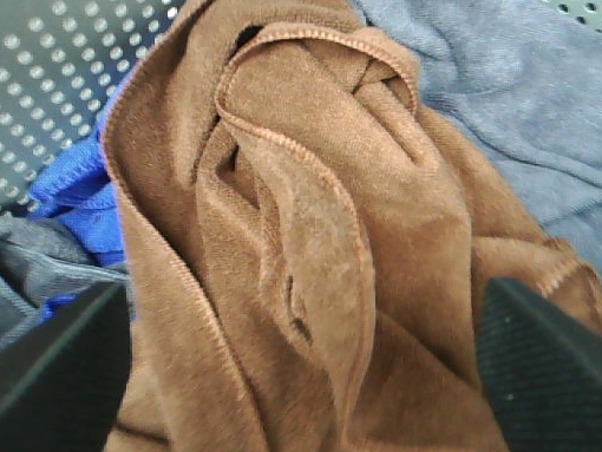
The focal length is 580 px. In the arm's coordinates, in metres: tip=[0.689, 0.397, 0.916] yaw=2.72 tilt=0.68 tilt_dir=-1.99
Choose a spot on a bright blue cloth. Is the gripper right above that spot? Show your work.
Bright blue cloth: pixel (71, 189)
Where the gripper would land: (296, 338)
Gap right in the image ~ -0.105 m
Gap up in the image ~ 0.067 m
Image right, in the arm's axes = (cos(yaw), sin(yaw)) = (cos(2.72), sin(2.72)) = (-0.912, 0.409)
Image up, in the arm's axes = (-sin(yaw), cos(yaw)) = (-0.409, -0.912)
Move = gap right * image right + gap up * image up = -0.105 * (-0.912, 0.409) + 0.067 * (-0.409, -0.912) = (0.068, -0.104) m
Target = tip + move = (0.689, 0.397) + (0.068, -0.104) = (0.757, 0.293) m
Length of the move = sqrt(0.068**2 + (-0.104)**2) = 0.124 m
Lined up (within 0.02 m)? 0.124 >= 0.02, so no
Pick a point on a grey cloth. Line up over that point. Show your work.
Grey cloth: pixel (518, 66)
Where the gripper would land: (296, 338)
Gap right in the image ~ 0.107 m
Gap up in the image ~ 0.129 m
Image right, in the arm's axes = (cos(yaw), sin(yaw)) = (cos(2.72), sin(2.72)) = (-0.912, 0.409)
Image up, in the arm's axes = (-sin(yaw), cos(yaw)) = (-0.409, -0.912)
Move = gap right * image right + gap up * image up = 0.107 * (-0.912, 0.409) + 0.129 * (-0.409, -0.912) = (-0.150, -0.074) m
Target = tip + move = (0.689, 0.397) + (-0.150, -0.074) = (0.539, 0.323) m
Length of the move = sqrt((-0.150)**2 + (-0.074)**2) = 0.167 m
Already lined up (within 0.02 m)? 0.167 >= 0.02, so no
